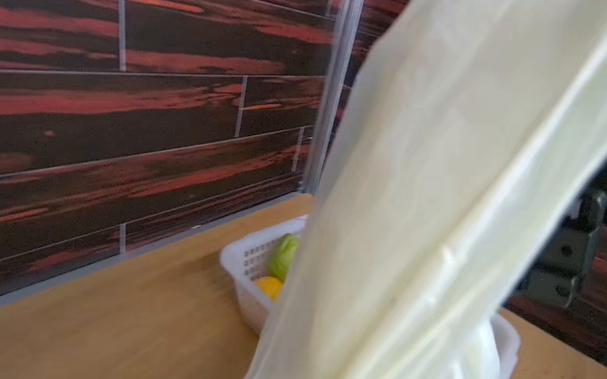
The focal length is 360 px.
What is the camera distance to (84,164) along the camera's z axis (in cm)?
49.7

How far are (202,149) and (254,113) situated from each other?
135 mm

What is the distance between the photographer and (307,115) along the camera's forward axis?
0.881 m

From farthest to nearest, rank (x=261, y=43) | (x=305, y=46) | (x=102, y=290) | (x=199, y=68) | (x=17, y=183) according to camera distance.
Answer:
(x=305, y=46) → (x=261, y=43) → (x=199, y=68) → (x=102, y=290) → (x=17, y=183)

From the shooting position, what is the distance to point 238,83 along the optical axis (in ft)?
2.169

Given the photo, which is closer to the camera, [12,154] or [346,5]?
[12,154]

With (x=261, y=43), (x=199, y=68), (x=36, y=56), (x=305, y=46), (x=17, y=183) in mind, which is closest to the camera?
(x=36, y=56)

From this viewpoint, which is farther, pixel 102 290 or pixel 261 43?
pixel 261 43

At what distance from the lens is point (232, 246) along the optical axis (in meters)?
0.485

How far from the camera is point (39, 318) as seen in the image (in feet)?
1.452

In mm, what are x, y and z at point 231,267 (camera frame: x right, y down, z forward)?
(-91, 95, 450)

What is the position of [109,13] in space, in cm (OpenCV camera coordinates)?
(-23.2, -19.4, 45.5)

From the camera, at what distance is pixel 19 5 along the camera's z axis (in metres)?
0.386

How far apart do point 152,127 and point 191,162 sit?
0.104 metres

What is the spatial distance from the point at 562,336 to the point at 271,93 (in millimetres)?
733

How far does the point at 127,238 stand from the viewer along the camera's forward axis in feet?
1.966

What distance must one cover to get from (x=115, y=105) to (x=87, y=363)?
0.310 meters

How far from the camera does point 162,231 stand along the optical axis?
0.654 meters

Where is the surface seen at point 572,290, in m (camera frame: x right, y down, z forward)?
(0.168, 0.060, 0.220)

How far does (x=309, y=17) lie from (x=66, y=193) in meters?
0.531

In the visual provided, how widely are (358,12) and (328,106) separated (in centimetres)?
19.6

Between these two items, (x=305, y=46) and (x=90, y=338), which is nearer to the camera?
(x=90, y=338)

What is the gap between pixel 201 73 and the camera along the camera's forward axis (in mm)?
590
